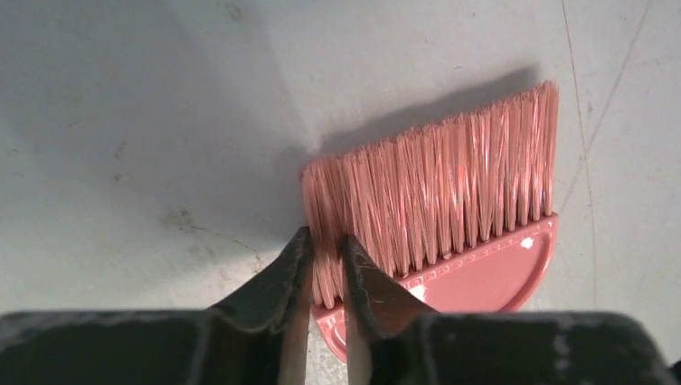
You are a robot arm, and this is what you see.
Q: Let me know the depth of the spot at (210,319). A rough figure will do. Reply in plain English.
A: Roughly 4 cm from the viewpoint.
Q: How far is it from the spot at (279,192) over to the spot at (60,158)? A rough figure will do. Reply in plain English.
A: Close to 7 cm.
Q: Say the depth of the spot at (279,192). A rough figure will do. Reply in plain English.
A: The spot at (279,192) sits about 14 cm away.
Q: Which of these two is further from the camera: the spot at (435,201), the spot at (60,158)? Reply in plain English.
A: I'd go with the spot at (435,201).
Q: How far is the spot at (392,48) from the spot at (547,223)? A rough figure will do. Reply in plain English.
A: Roughly 11 cm.
